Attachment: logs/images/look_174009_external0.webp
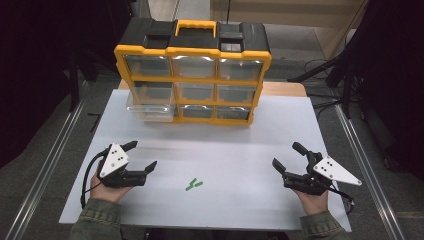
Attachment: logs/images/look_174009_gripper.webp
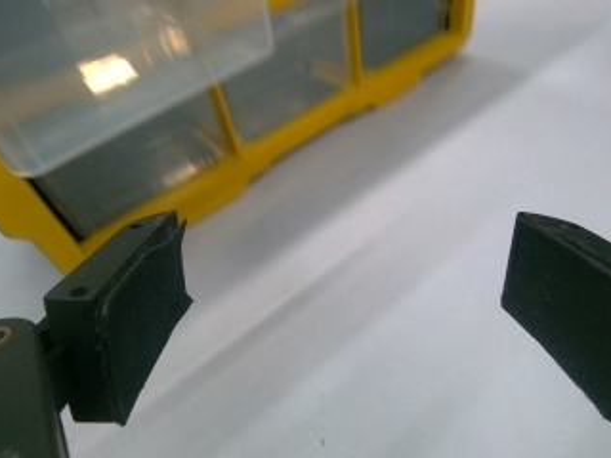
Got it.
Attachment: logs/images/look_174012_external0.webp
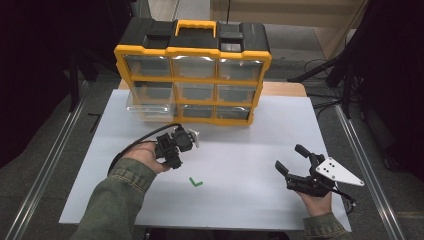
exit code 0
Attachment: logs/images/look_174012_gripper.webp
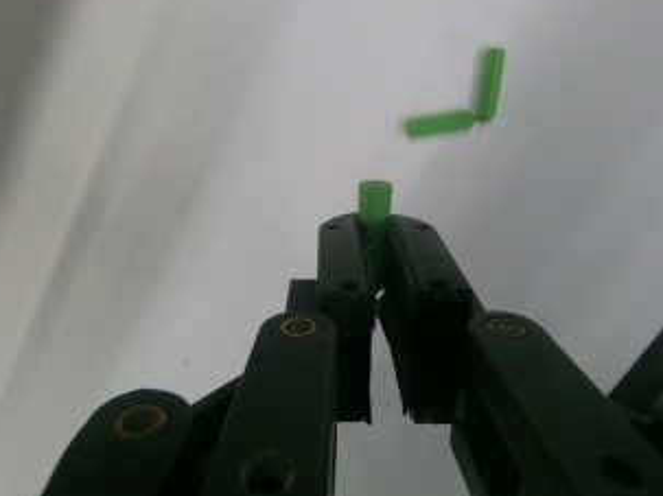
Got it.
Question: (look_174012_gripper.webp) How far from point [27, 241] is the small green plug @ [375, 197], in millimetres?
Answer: 167

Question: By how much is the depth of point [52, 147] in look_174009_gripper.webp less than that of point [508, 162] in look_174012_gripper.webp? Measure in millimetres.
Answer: 44

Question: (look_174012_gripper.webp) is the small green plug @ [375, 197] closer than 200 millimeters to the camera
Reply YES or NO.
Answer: YES

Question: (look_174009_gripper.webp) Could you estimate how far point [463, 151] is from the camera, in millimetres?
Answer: 303

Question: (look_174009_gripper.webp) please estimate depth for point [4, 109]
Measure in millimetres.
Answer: 129

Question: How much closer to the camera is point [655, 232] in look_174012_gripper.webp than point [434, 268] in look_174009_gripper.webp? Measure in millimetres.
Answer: 43

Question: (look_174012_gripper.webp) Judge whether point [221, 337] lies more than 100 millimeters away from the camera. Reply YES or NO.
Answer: YES

